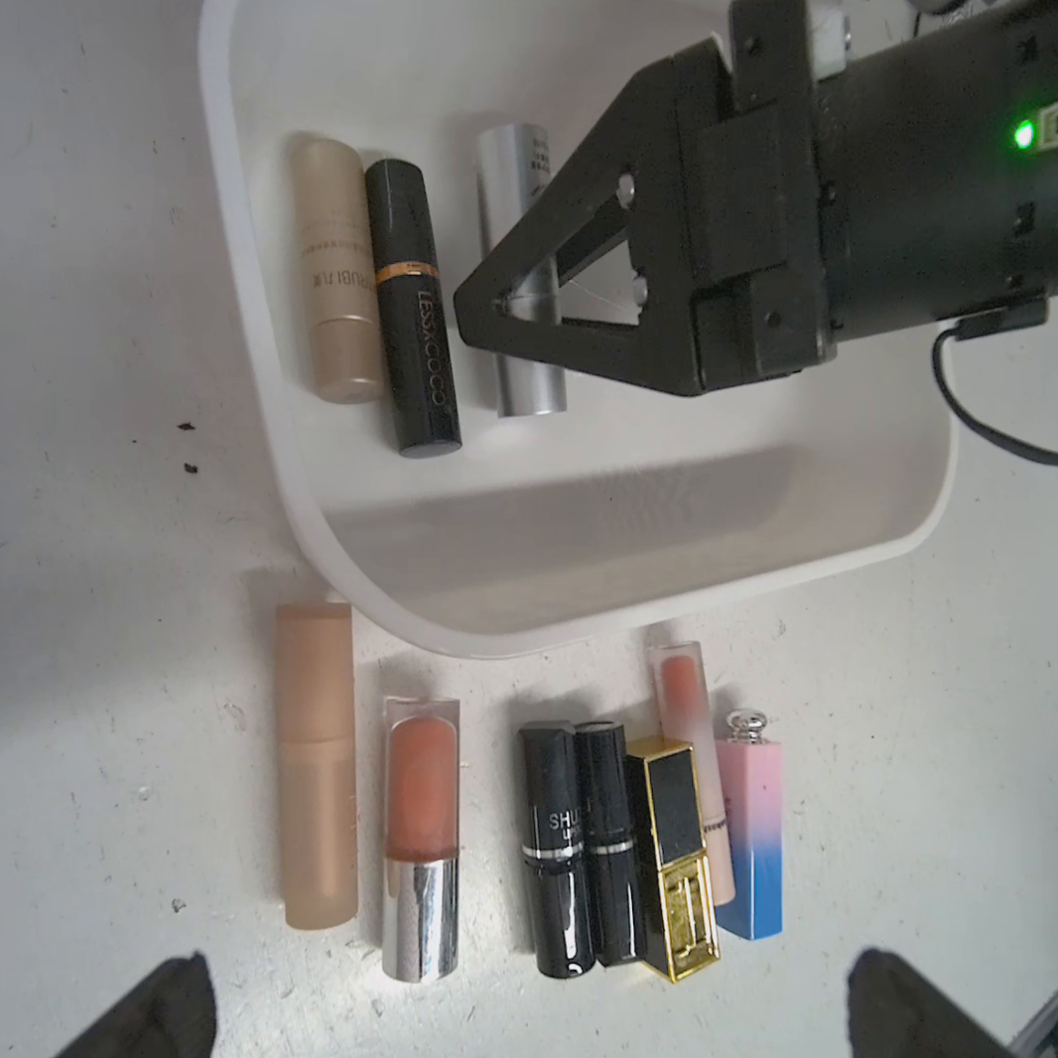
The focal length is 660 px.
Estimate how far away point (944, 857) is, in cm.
34.4
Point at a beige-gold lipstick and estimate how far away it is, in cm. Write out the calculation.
Pixel: (333, 275)
Opposite edges: (299, 271), (373, 264)
Size in the image = √((373 − 299)² + (271 − 264)²) = 74 px
Real size ≈ 2.3 cm
Depth = focal length × real size / size in the image = 660 × 2.3 / 74 = 20.5 cm
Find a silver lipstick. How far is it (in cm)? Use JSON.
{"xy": [502, 191], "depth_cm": 22.0}
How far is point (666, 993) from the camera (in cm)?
26.1
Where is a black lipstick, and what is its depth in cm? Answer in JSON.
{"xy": [411, 305], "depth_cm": 20.7}
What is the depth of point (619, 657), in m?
0.26
